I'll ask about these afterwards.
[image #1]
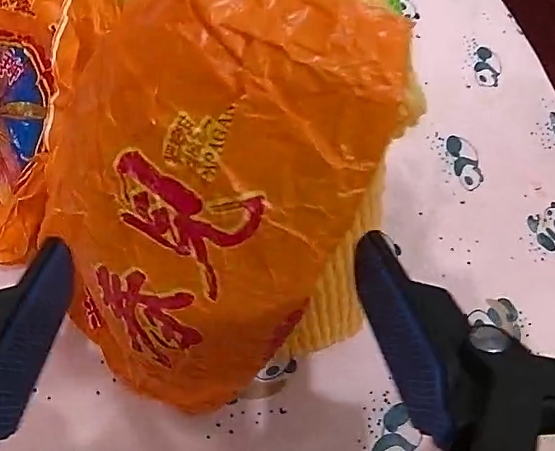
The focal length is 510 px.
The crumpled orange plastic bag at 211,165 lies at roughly 3.9 inches from the camera.
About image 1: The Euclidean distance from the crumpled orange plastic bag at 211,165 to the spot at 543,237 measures 8.9 inches.
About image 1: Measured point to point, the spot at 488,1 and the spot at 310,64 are 12.2 inches apart.
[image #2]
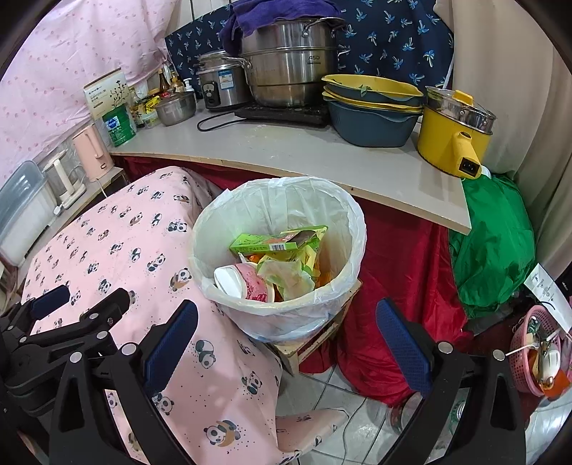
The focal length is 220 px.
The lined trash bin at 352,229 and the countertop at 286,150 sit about 9.6 inches from each other.
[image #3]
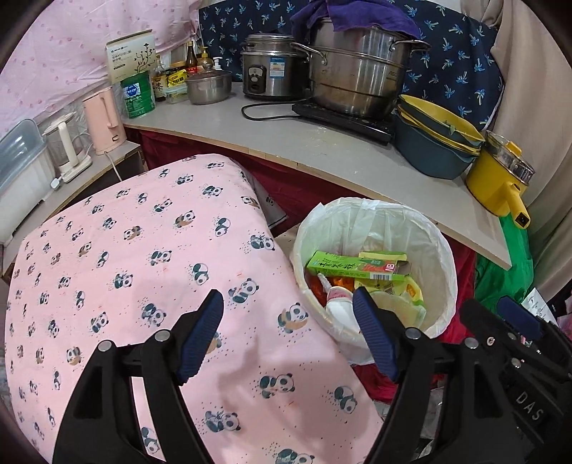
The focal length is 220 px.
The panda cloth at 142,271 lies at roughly 10.3 inches from the camera.
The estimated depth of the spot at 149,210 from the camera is 13.5 inches.
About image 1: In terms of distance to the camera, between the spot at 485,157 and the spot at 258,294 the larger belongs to the spot at 485,157.
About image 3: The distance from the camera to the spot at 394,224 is 14.0 inches.
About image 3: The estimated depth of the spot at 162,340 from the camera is 2.5 inches.
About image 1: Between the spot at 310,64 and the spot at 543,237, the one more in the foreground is the spot at 310,64.
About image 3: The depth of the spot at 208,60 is 31.2 inches.
